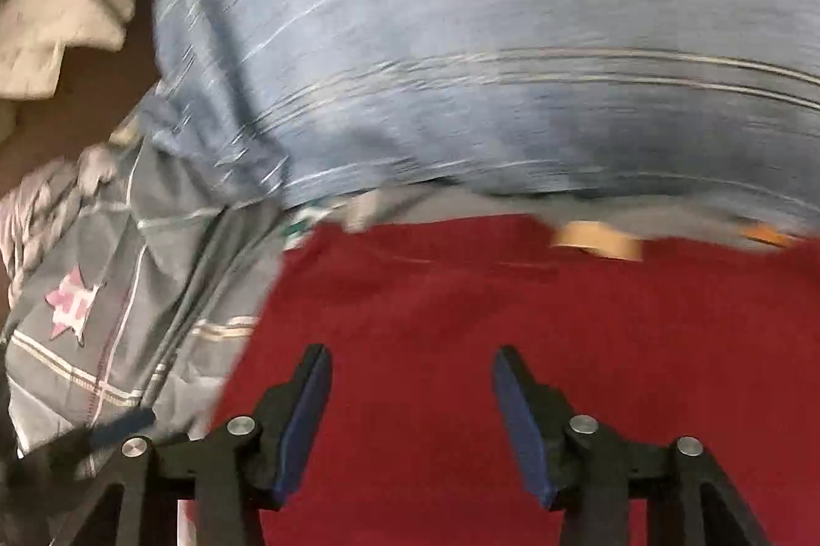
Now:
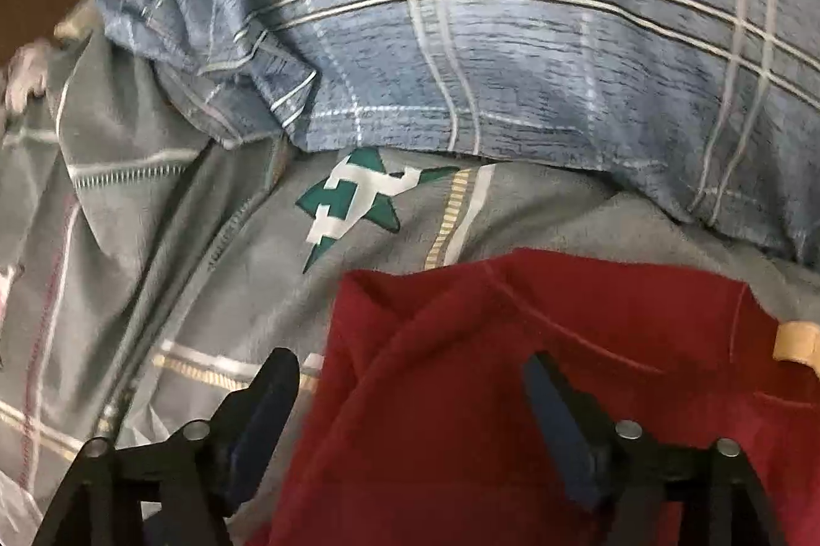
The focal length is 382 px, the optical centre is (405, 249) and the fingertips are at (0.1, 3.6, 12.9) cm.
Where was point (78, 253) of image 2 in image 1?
[146, 272]
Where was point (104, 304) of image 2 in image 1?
[162, 300]
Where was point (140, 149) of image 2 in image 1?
[184, 210]
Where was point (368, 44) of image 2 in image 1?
[308, 134]
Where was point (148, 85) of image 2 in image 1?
[184, 174]
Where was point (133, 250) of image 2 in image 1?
[182, 268]
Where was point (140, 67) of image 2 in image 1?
[177, 163]
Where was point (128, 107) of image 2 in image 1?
[173, 187]
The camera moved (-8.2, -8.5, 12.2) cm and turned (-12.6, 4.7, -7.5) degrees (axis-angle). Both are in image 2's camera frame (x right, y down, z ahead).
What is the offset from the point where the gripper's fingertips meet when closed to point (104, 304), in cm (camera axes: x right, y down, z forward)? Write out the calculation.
Match in image 1: (162, 300)
Lens distortion: too large to triangulate
Depth: about 17.8 cm
Right of the camera: about -18.4 cm
Down from the camera: about 3.4 cm
Offset = (right, down, depth) - fingertips = (-18.4, 3.4, 17.8) - (0.1, 3.6, 12.9) = (-18.5, -0.2, 4.9) cm
Between the fingers? no
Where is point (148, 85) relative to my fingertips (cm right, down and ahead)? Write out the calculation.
Match in image 1: (184, 174)
Lens distortion: too large to triangulate
Depth: about 20.5 cm
Right of the camera: about -18.1 cm
Down from the camera: about -11.5 cm
Offset = (right, down, depth) - fingertips = (-18.1, -11.5, 20.5) - (0.1, 3.6, 12.9) = (-18.2, -15.1, 7.6) cm
Between the fingers? no
